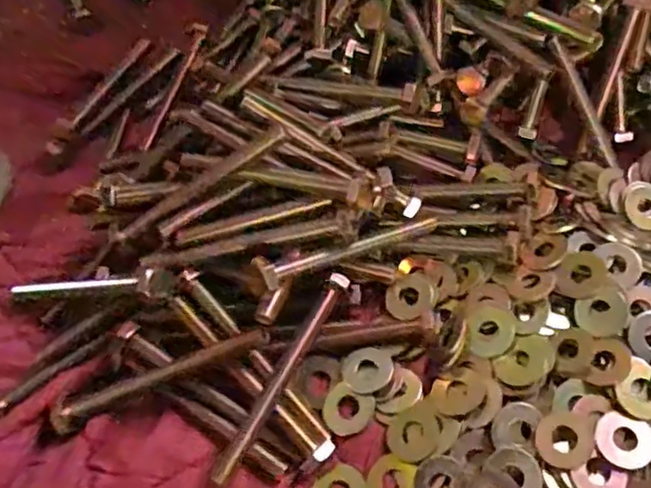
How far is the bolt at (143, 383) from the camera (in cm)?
28.2
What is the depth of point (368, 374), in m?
0.29
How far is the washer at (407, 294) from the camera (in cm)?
31.9
